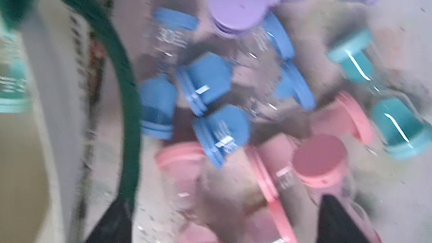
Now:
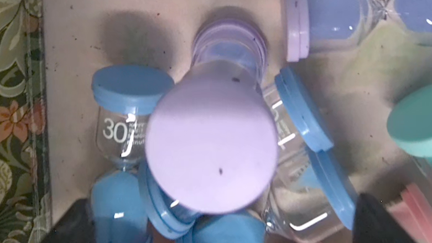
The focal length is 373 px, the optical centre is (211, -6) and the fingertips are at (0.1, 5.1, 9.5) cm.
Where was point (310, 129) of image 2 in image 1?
[283, 40]
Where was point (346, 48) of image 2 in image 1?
out of view
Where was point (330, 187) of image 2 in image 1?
[294, 79]
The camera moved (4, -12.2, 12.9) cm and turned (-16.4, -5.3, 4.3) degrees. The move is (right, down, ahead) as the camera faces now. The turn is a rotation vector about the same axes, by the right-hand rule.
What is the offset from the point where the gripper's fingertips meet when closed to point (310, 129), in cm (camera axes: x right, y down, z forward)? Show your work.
Match in image 1: (283, 40)
Lens distortion: small
With the camera's turn undone = (283, 40) rotated by (16.4, 5.3, -4.3) degrees = (320, -75)
Parallax in y = -75 − 129 = -204 px
Pixels from centre = -75 − (-6) = -69 px
Depth = (focal length × move down − pixels from centre × move ahead) / parallax = (373 × (-12.2) − (-69) × 12.9) / (-204) = (-4550.6 − (-890.1)) / (-204) = -3660.5 / (-204) = 17.9 cm
Right of the camera ≈ 4.8 cm
Down from the camera ≈ 6.0 cm
Offset = (right, down, depth) − fingertips = (4.8, 6.0, 17.9) − (0.1, 5.1, 9.5) = (4.7, 0.9, 8.4) cm
Would the fingertips close on that exact spot? no
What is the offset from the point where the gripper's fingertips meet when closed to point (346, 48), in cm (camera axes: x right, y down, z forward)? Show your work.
Match in image 1: out of view, so can't triangulate
Depth ≈ 18.8 cm
Right of the camera ≈ 6.8 cm
Down from the camera ≈ 2.5 cm
Offset = (right, down, depth) − fingertips = (6.8, 2.5, 18.8) − (0.1, 5.1, 9.5) = (6.7, -2.6, 9.3) cm
Would the fingertips close on that exact spot? no
